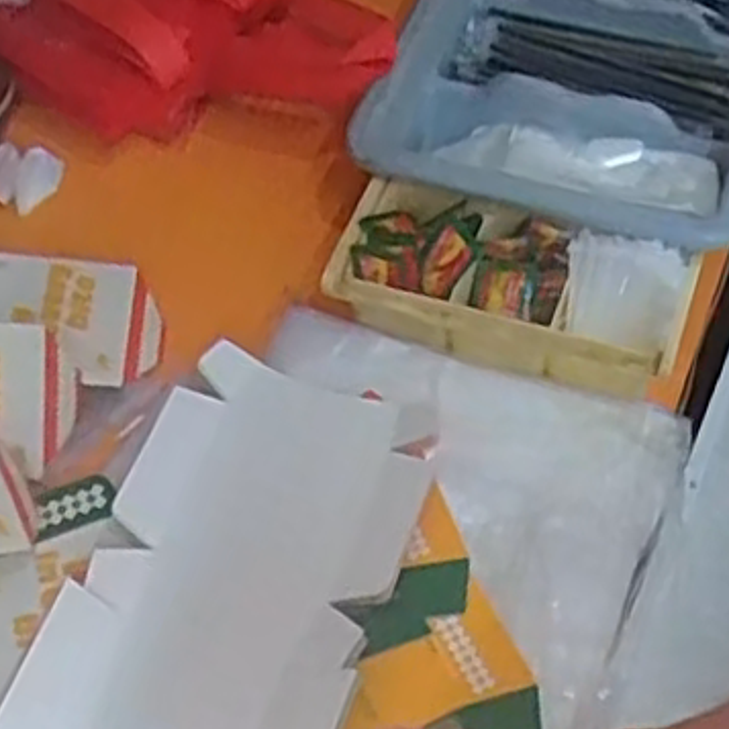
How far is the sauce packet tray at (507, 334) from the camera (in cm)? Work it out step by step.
Endpoints: (329, 253), (700, 334)
Physical size ≈ 25.8 cm
Size in pixels = √((700 − 329)² + (334 − 253)²) = 380 px
Focal length ≈ 1180 px
Distance = focal length × physical size / size in pixels = 1180 × 25.8 / 380 = 80.1 cm
